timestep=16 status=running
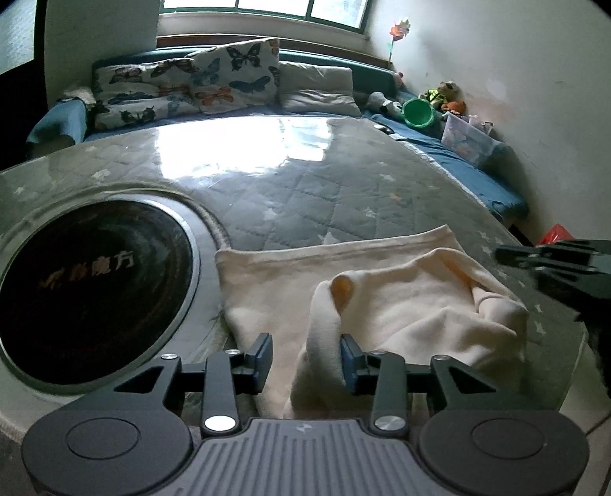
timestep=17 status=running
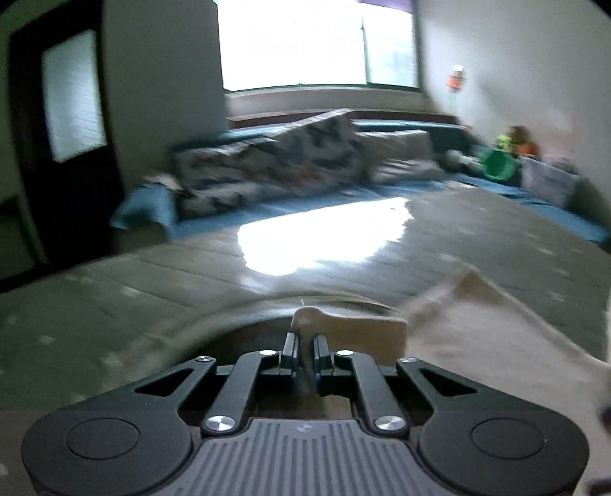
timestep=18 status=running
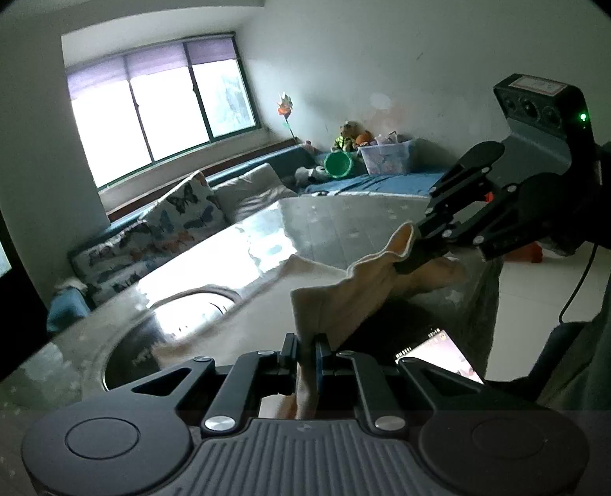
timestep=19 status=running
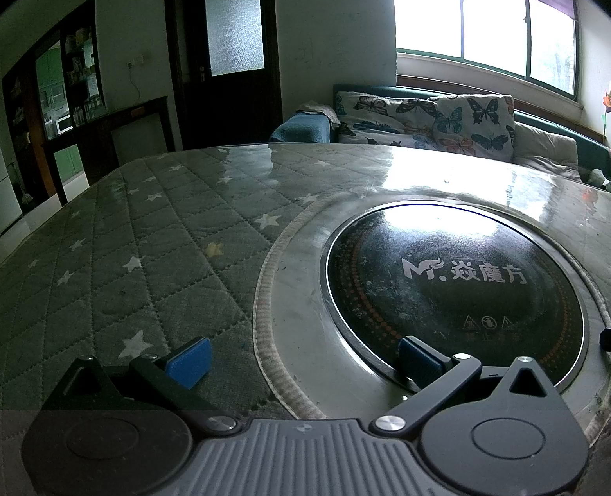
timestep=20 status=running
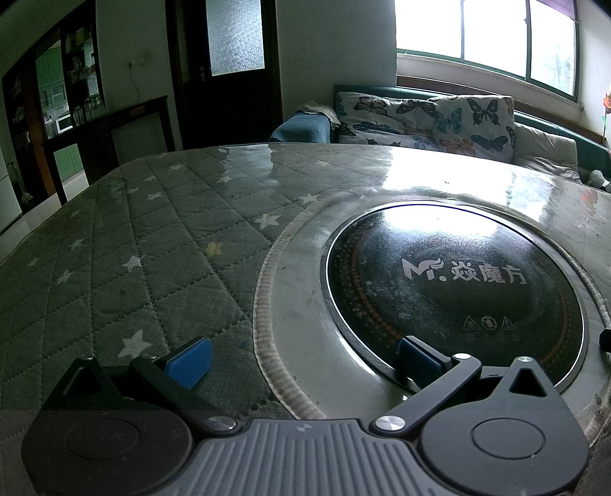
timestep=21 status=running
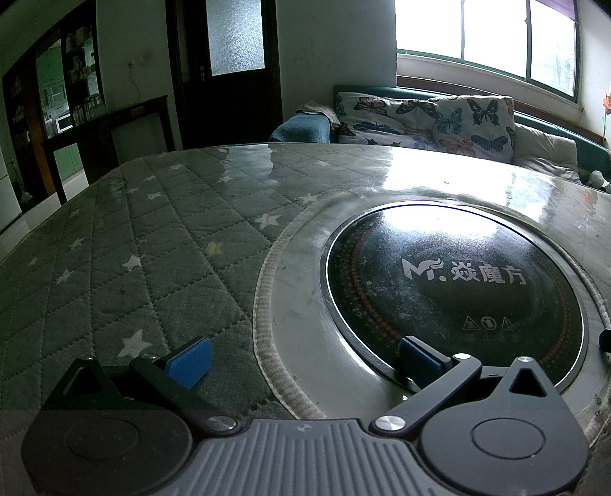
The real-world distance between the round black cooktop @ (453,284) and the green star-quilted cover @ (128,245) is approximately 30 centimeters.
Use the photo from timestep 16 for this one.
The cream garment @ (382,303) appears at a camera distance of 20 centimeters.
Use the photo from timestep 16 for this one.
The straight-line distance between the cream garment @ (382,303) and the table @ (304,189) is 21 centimeters.
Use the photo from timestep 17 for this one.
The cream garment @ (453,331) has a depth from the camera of 23 centimeters.
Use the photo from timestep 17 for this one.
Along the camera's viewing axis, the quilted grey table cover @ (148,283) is 33 centimeters out.
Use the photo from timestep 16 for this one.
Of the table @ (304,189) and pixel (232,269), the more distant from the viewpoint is the table @ (304,189).
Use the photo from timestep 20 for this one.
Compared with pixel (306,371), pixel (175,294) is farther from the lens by 5 centimeters.
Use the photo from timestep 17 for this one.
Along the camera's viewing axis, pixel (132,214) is 101 centimeters out.
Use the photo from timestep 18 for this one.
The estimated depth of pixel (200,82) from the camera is 273 centimeters.
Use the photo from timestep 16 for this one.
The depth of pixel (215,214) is 30 centimeters.
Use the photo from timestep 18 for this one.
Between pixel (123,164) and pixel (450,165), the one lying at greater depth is pixel (123,164).
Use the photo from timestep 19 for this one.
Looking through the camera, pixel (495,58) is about 182 centimeters away.
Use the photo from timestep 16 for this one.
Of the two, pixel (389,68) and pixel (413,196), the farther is pixel (389,68).
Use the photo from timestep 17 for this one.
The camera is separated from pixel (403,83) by 260 centimeters.
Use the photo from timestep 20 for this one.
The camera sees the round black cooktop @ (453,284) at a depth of 20 centimeters.
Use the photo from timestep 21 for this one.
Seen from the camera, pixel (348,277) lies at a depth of 21 centimeters.
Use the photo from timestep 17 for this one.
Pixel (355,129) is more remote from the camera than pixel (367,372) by 170 centimeters.
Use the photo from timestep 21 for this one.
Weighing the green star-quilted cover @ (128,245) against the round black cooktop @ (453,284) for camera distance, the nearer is the round black cooktop.
